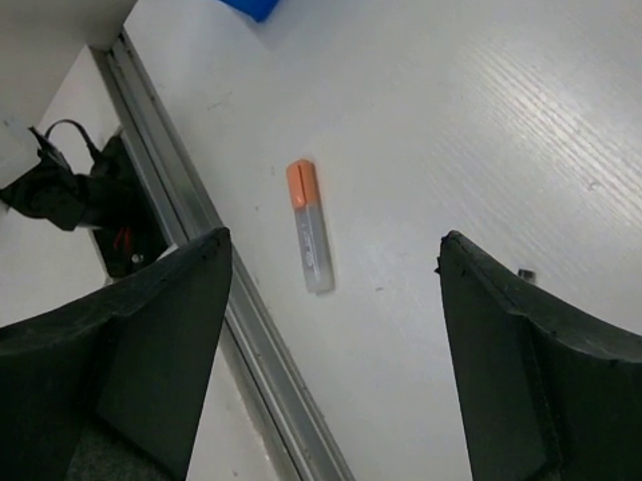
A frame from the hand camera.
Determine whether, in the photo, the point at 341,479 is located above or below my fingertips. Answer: below
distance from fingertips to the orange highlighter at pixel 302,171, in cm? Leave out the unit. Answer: 32.1
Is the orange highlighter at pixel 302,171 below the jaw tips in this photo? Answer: no
